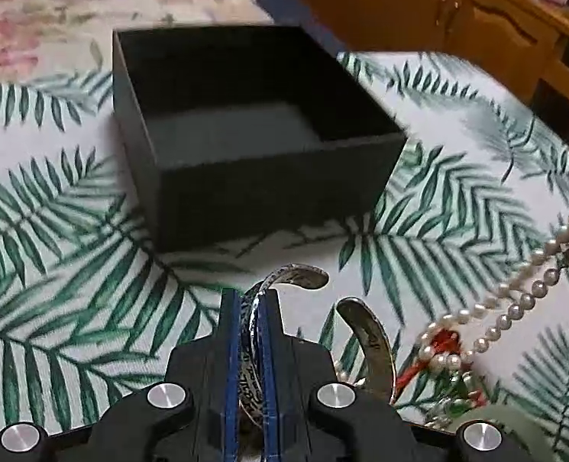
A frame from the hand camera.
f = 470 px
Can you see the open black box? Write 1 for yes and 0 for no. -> 1
